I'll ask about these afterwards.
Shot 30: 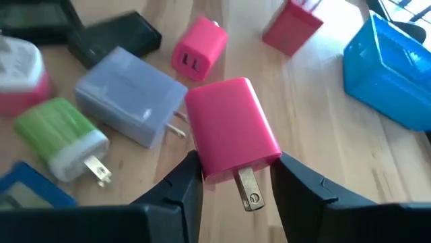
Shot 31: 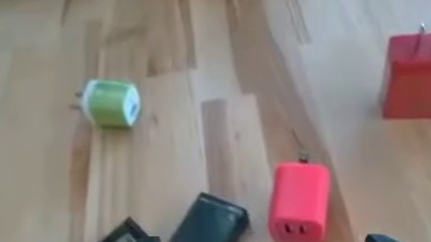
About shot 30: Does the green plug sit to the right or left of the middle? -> left
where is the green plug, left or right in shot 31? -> left
